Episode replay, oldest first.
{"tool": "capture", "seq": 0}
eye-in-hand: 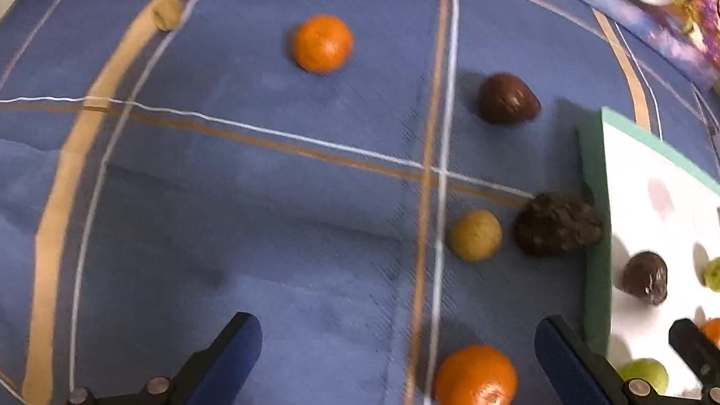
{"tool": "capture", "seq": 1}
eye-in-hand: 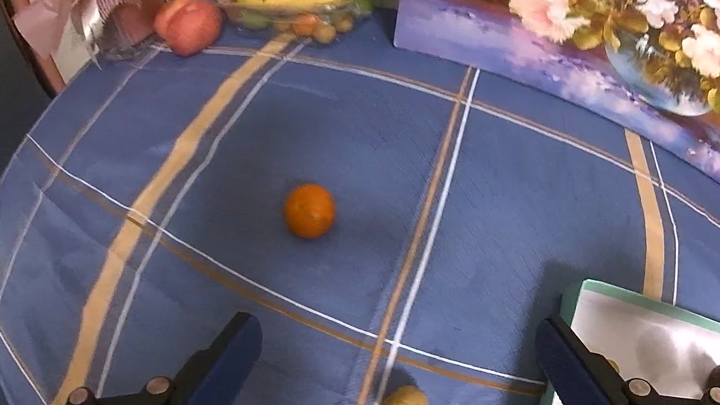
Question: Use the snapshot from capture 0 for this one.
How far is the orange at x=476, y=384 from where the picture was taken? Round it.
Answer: The camera is 13 centimeters from the orange at x=476, y=384.

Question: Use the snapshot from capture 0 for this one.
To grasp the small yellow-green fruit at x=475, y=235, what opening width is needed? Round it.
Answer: The small yellow-green fruit at x=475, y=235: about 3 centimeters.

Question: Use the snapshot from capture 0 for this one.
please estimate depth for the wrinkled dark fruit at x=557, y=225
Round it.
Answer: Looks like 16 centimeters.

